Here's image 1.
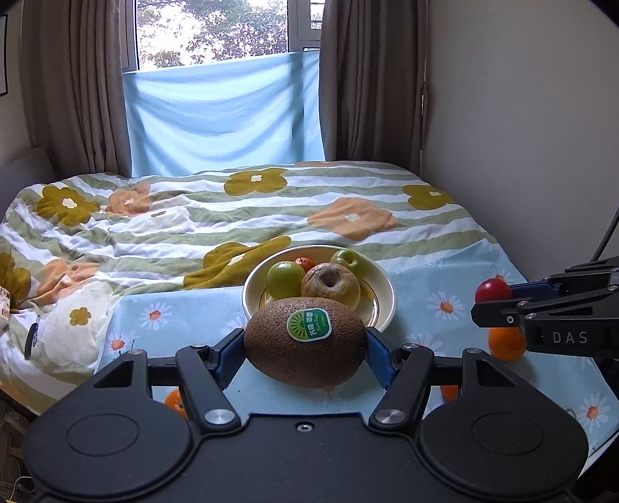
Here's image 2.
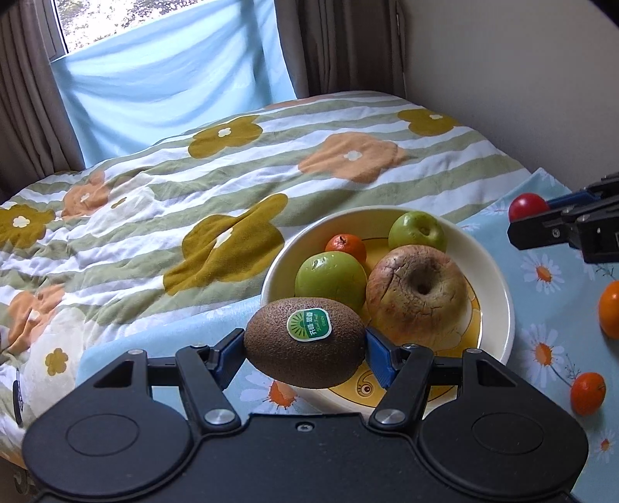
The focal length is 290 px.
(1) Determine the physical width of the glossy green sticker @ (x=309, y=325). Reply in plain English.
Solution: That'd be about 20 millimetres.
